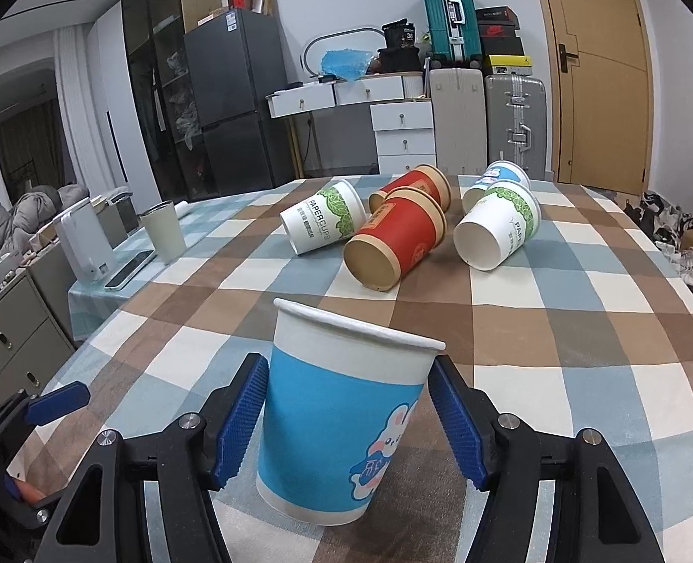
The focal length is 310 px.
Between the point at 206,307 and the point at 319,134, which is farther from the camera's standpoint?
the point at 319,134

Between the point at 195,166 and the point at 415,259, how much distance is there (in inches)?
125.23

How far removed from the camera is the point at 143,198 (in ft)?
10.167

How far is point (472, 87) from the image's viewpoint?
1256 mm

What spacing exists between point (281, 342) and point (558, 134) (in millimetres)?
2464

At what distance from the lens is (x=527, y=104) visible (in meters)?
1.169

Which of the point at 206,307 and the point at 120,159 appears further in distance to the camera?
the point at 120,159

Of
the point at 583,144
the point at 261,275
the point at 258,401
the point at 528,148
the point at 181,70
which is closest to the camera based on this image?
the point at 258,401

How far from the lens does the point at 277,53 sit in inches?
76.23

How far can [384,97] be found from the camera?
150.3 cm

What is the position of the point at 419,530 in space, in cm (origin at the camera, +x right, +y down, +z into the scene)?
(3.6, 12.2, 10.9)

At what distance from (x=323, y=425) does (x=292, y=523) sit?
0.086 meters

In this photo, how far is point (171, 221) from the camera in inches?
24.69

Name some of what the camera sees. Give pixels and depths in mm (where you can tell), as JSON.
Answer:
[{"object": "checked tablecloth", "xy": [558, 340], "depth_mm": 191}, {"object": "white appliance", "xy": [83, 246]}]

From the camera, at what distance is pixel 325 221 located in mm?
332

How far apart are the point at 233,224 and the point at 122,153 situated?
3670mm

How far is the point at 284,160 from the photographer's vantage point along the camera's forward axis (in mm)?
2244

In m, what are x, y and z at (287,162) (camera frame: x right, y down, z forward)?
(-0.473, -0.952, 2.272)
